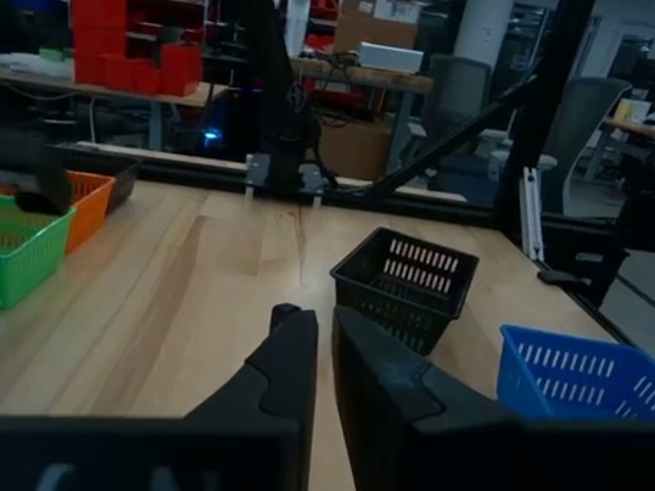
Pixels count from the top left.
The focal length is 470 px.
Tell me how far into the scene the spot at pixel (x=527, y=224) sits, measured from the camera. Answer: About 29.4 inches from the camera.
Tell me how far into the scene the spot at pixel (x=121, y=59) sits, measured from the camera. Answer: About 80.7 inches from the camera.
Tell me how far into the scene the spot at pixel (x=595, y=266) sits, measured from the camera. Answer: About 33.3 inches from the camera.
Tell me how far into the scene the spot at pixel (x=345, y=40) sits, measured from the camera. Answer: About 103.5 inches from the camera.
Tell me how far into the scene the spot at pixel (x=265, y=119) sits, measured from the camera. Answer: About 27.5 inches from the camera.
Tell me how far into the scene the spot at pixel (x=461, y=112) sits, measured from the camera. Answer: About 126.3 inches from the camera.
